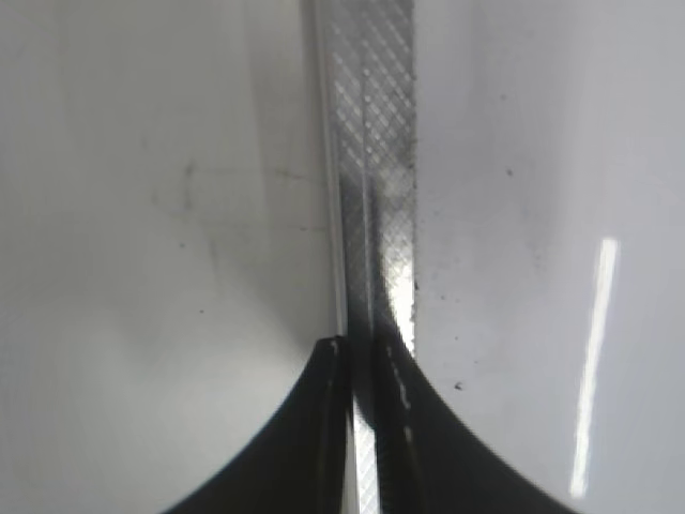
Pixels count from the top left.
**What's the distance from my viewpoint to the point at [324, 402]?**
3.5 inches

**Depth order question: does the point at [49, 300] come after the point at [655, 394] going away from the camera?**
No

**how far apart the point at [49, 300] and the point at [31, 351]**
0.5 inches

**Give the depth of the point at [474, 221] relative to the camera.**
4.6 inches

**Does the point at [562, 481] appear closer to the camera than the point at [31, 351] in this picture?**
No

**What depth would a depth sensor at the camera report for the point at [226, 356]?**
4.8 inches

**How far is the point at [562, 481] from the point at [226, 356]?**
4.0 inches

